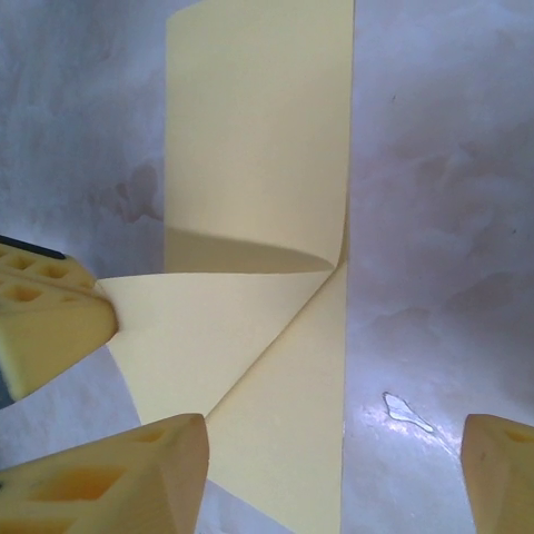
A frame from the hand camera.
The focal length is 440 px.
Direction to move the paper at (259, 69) so it's aligned with the gripper (right/left, image frame)?
Options: left | right
right
Determine whether a 200 mm forward translation of the gripper moves the fingertips beyond the point level with the paper at (259, 69).
Options: Yes | No
Yes
